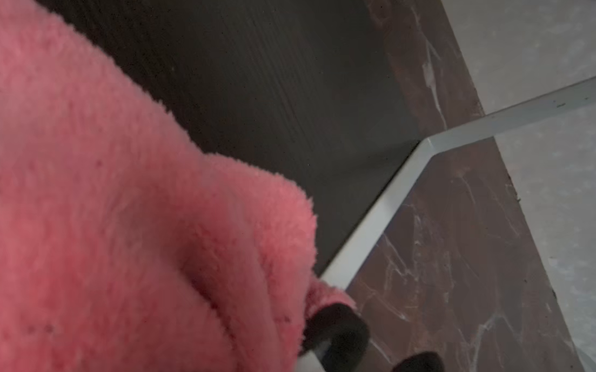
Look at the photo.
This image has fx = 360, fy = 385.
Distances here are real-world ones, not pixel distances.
The spot at pixel (29, 107) lies at a distance from the spot at pixel (543, 102) of about 9.3 inches.
The direct distance between the spot at pixel (301, 18) and the spot at pixel (179, 12) works out to 3.0 inches.
A straight line from the spot at pixel (45, 18) to the spot at pixel (32, 107) would be 0.8 inches long.
From the lens, the spot at pixel (45, 18) is about 2.6 inches away.
Looking at the spot at pixel (593, 225) and the spot at pixel (179, 12), the camera sits closer to the spot at pixel (179, 12).
The spot at pixel (301, 18) appears at a camera distance of 7.5 inches.
